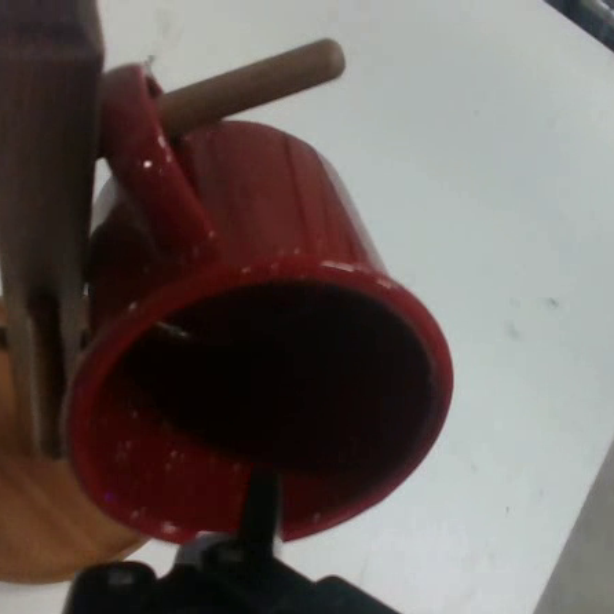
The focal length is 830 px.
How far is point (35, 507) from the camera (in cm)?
40.9
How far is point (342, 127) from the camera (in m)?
0.569
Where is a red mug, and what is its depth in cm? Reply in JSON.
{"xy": [258, 343], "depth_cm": 30.4}
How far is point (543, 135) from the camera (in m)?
0.620
